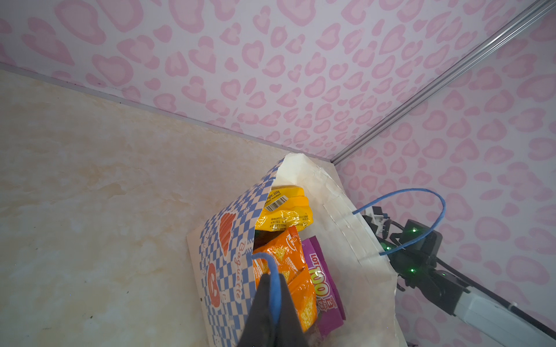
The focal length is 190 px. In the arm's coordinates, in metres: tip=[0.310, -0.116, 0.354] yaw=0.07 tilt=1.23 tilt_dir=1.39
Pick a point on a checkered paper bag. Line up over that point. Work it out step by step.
Checkered paper bag: pixel (221, 241)
Where the gripper would land: (145, 328)
Error right in the picture ≈ 0.028 m
Error up in the picture ≈ 0.075 m
Picture right, in the arm's axes = (cos(yaw), sin(yaw)) = (cos(0.07), sin(0.07)) = (0.998, 0.070)
Picture up, in the arm's axes = (-sin(yaw), cos(yaw)) = (-0.070, 0.998)
Move = error right * picture right + error up * picture up = 0.028 * (0.998, 0.070) + 0.075 * (-0.070, 0.998) = (0.023, 0.077) m
Target = tip + move = (0.310, -0.116) + (0.023, 0.077) = (0.333, -0.039) m
Length of the move = sqrt(0.023^2 + 0.077^2) = 0.080 m
Lined up to begin with (within 0.02 m)? 0.080 >= 0.02, so no
